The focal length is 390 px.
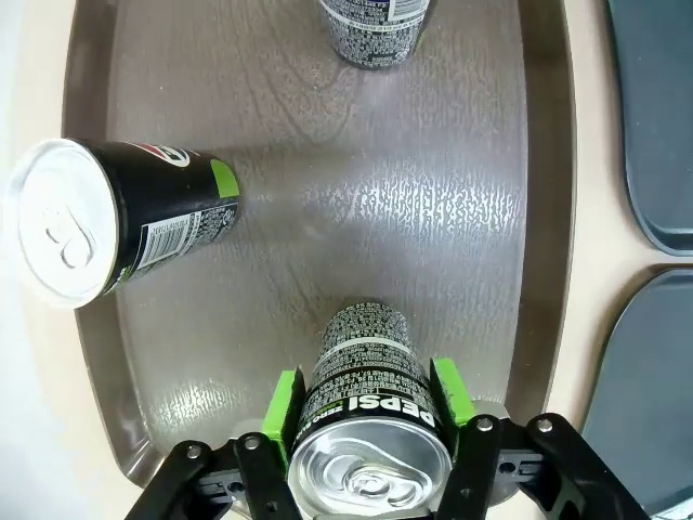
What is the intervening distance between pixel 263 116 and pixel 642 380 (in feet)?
1.059

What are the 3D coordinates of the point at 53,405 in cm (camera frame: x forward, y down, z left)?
(25.2, 11.9, 24.9)

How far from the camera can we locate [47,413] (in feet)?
0.836

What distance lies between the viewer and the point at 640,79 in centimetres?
18.4

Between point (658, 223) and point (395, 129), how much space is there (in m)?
0.192

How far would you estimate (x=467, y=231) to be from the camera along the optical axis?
0.208m

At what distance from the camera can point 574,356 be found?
0.229m

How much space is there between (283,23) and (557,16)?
15.4 cm

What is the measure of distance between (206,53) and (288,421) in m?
0.194

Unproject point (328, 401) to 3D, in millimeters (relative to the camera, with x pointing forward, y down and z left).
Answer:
(108, 39, 5)

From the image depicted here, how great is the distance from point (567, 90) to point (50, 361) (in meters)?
0.397

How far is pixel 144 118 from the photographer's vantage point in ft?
0.647

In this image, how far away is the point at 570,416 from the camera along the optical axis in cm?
24.0

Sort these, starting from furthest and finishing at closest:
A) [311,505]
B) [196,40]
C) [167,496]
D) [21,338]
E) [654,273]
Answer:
1. [21,338]
2. [654,273]
3. [196,40]
4. [311,505]
5. [167,496]

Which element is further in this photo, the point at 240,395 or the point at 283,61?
the point at 240,395

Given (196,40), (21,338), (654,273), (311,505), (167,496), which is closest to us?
(167,496)

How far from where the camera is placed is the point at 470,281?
21.4 centimetres

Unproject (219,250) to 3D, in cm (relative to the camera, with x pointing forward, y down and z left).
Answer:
(21.3, -0.8, 7.2)

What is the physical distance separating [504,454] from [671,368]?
268 mm

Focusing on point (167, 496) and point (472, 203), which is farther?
point (472, 203)

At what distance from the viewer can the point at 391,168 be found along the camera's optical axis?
201 millimetres

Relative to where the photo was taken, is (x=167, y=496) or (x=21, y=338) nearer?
(x=167, y=496)

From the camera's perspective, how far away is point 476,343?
223mm
